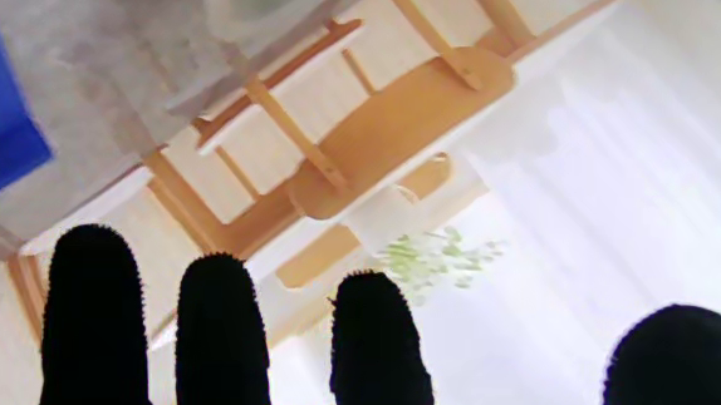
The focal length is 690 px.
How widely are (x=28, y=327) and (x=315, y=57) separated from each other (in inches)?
11.80

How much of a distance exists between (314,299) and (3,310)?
24.3 centimetres

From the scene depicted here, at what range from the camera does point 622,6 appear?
1.695ft

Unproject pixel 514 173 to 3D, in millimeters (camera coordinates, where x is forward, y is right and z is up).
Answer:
(489, 102, 18)

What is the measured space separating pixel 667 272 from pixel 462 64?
0.195 m

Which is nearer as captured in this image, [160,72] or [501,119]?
[160,72]

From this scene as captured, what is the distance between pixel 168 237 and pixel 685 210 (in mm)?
353

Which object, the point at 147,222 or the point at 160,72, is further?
the point at 147,222

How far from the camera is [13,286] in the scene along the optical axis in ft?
1.632

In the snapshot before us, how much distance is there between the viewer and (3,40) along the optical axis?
22.9 centimetres

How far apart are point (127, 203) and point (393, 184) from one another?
0.661 ft

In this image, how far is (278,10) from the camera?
0.265 meters

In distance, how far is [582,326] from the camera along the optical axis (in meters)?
0.463

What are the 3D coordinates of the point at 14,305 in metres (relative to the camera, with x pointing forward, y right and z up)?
(0.494, -0.267, -0.079)

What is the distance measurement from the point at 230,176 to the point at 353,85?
0.368 feet

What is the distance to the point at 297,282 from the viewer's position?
1.579 feet

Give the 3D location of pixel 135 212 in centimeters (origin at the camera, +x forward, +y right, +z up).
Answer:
(50.6, -17.3, -0.8)

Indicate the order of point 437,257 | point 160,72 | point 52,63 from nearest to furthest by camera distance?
point 52,63
point 160,72
point 437,257

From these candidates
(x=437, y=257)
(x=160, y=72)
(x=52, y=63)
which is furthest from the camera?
(x=437, y=257)

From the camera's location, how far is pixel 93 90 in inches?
12.83

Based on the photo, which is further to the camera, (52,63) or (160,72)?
(160,72)

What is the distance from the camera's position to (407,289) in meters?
0.475

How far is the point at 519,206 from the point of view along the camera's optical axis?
48.4 centimetres
